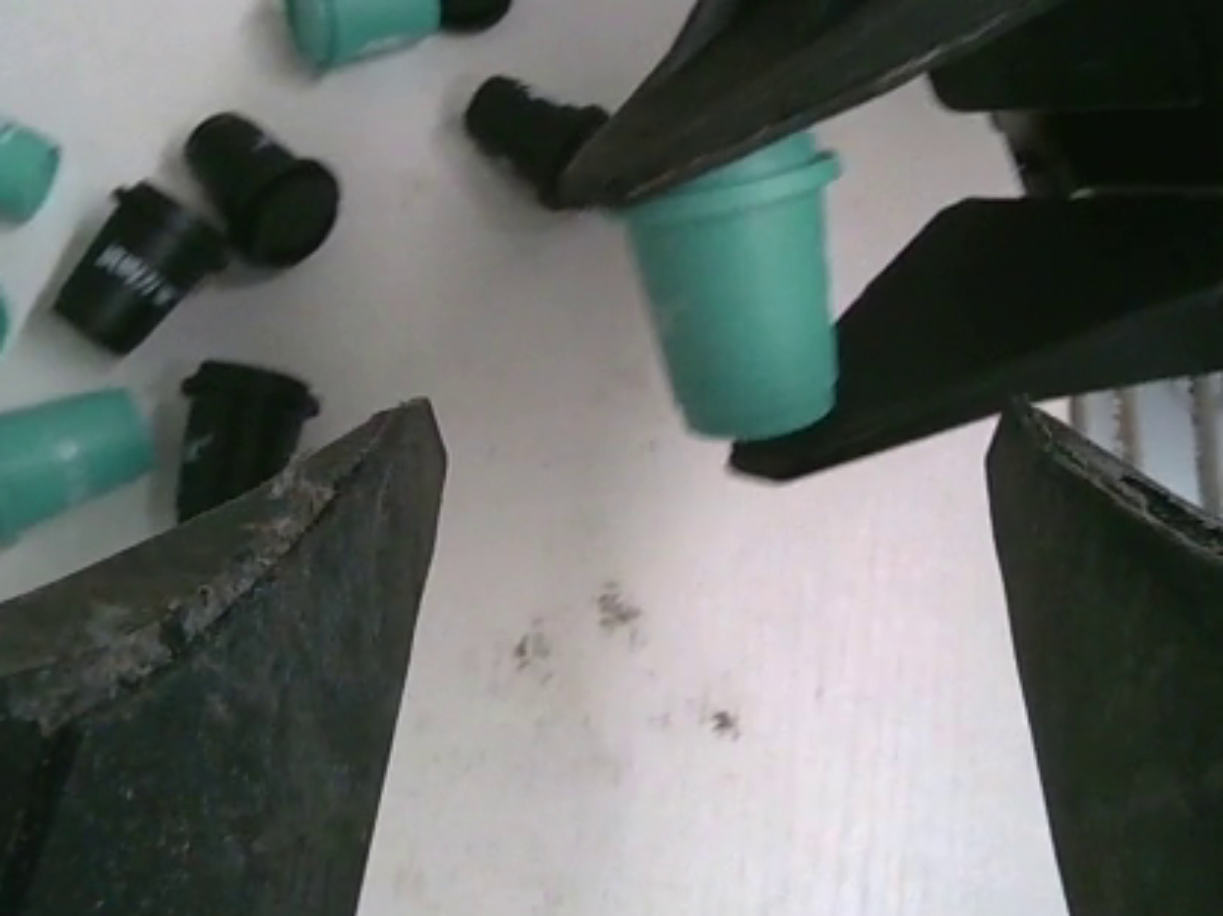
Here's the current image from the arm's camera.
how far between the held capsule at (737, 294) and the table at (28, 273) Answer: ~256 millimetres
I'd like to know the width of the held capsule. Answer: 26 millimetres or so.
